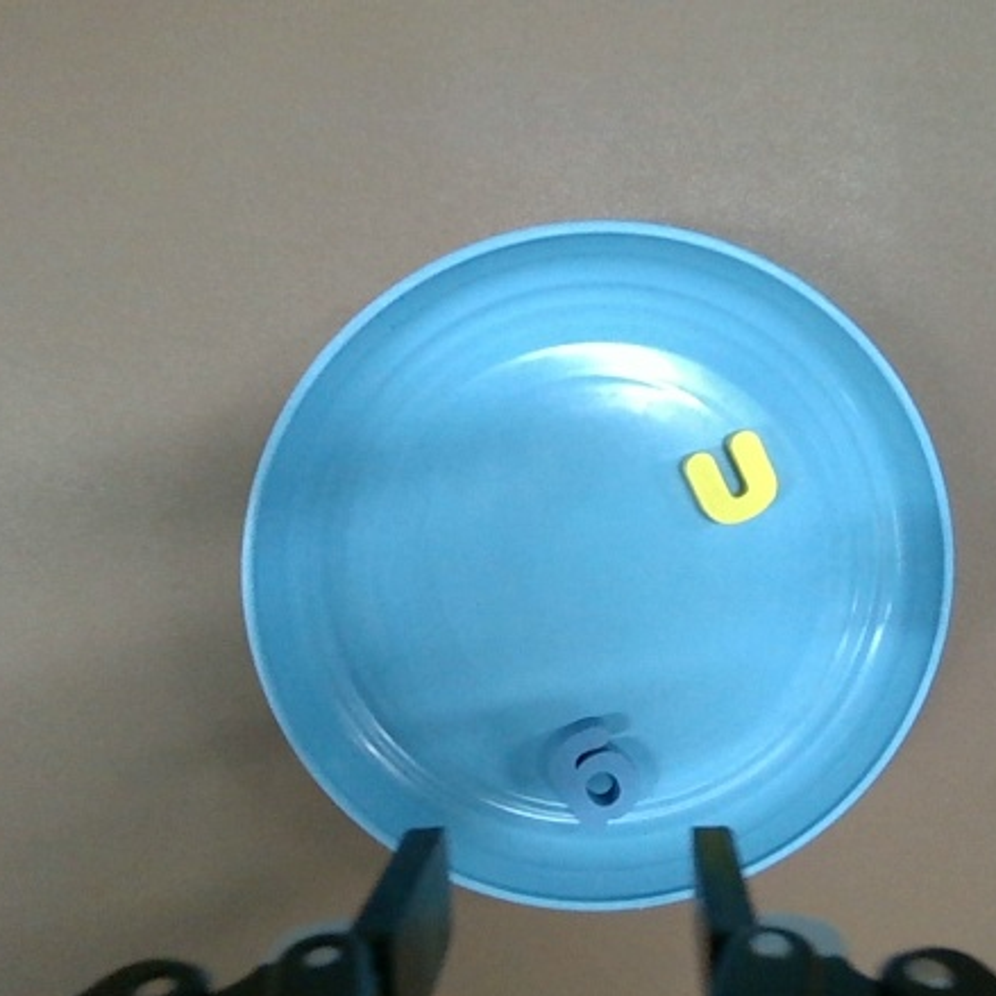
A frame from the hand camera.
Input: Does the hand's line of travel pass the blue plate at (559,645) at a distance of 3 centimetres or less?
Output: Yes
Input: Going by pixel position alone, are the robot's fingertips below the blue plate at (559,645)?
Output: Yes
